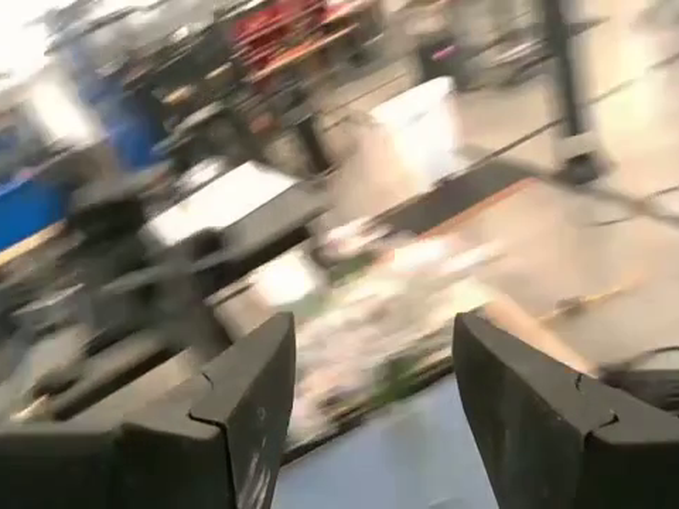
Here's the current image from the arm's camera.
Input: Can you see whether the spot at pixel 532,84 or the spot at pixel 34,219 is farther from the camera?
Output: spot at pixel 532,84
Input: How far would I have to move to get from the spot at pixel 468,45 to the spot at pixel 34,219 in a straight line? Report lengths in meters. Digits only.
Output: 3.89
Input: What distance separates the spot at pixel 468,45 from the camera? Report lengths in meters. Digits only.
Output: 4.28
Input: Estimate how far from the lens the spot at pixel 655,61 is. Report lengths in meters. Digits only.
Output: 3.29
